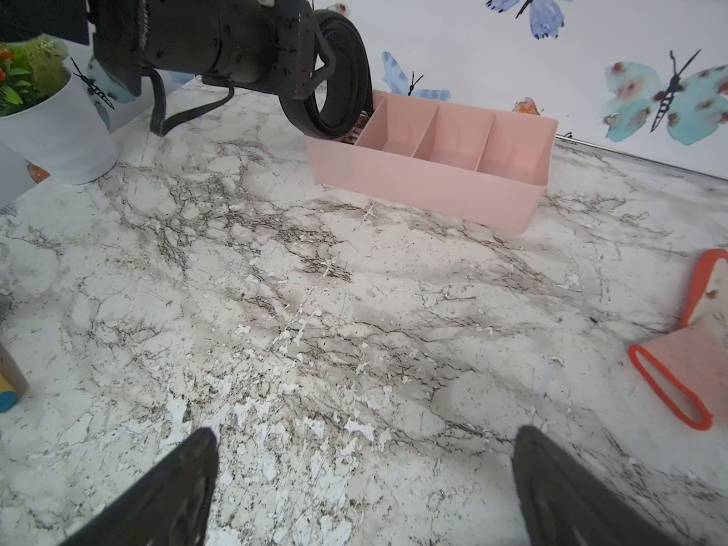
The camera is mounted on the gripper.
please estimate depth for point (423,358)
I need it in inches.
11.7 inches from the camera.
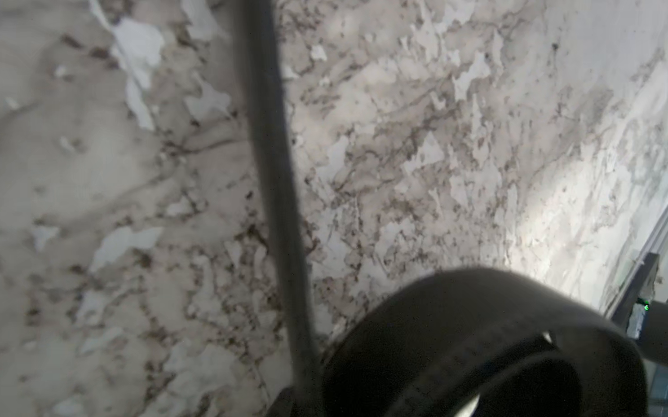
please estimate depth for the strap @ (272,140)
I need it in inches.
3.2 inches from the camera.
